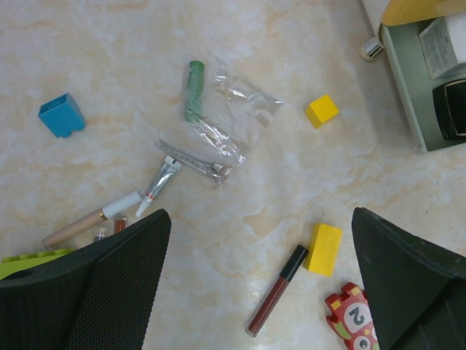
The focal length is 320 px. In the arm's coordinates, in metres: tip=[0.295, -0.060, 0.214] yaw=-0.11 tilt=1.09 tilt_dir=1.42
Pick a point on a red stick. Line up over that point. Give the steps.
Red stick: at (278, 290)
Spot straight below the gripper: (247, 232)
Gap right in the image ~ 0.032 m
Gap up in the image ~ -0.059 m
Image right, in the arm's axes = (cos(yaw), sin(yaw)) = (cos(-0.11), sin(-0.11)) = (0.994, -0.110)
Image up, in the arm's axes = (-sin(yaw), cos(yaw)) = (0.110, 0.994)
Move = gap right * image right + gap up * image up = 0.032 * (0.994, -0.110) + (-0.059) * (0.110, 0.994) = (0.025, -0.062) m
Target = tip + move = (0.295, -0.060) + (0.025, -0.062) = (0.320, -0.122) m
Length of the move = sqrt(0.025**2 + (-0.062)**2) = 0.067 m
Lined up to begin with (within 0.02 m)? 0.067 >= 0.02, so no
